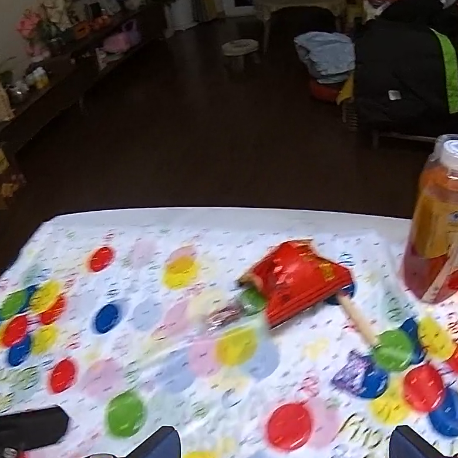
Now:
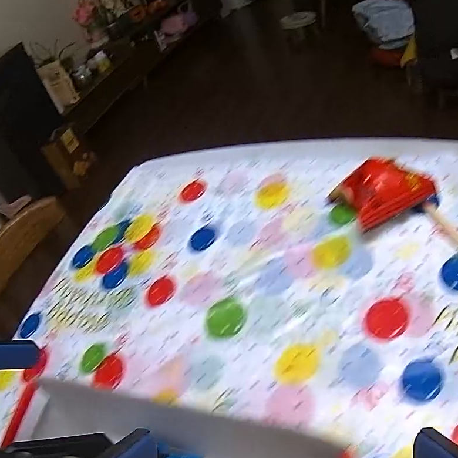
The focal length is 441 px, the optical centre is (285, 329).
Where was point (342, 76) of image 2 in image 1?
[276, 109]
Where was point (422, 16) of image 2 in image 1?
[364, 56]
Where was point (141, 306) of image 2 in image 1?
[44, 390]
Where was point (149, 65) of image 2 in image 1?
[87, 84]
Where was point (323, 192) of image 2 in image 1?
[233, 273]
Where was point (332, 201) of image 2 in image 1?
[241, 284]
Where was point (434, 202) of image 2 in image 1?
[349, 293]
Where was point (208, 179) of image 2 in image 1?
[117, 246]
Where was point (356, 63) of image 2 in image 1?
[292, 96]
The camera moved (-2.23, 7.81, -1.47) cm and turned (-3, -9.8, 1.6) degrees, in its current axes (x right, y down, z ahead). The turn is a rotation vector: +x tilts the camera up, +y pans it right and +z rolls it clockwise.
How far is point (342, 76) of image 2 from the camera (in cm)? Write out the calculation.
Same point in image 1: (276, 109)
Lens distortion: too large to triangulate
Estimated depth ≈ 215.5 cm
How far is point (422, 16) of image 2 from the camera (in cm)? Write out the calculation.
Same point in image 1: (364, 56)
Lens distortion: too large to triangulate
Estimated depth ≈ 137.0 cm
